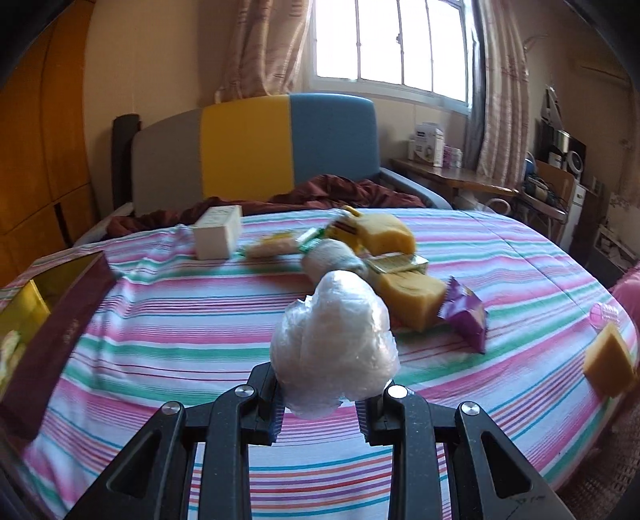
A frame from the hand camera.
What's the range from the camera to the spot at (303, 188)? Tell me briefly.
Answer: 63.4 centimeters from the camera.
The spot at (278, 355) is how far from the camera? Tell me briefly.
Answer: About 7.7 centimeters.
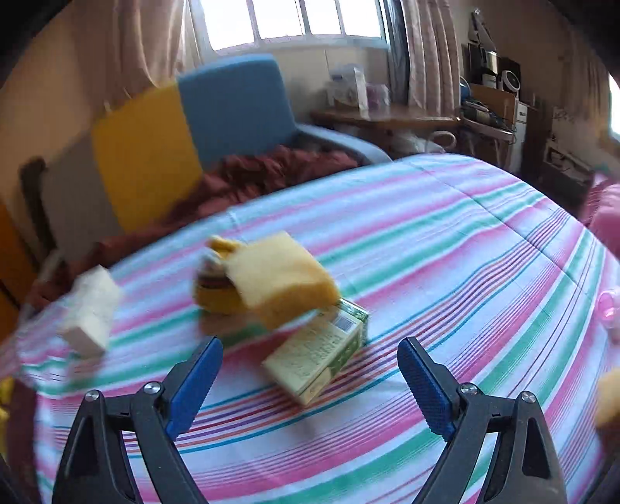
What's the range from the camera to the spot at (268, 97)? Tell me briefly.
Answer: 68.0 centimeters from the camera.
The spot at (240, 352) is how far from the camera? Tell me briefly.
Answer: About 17.3 centimeters.
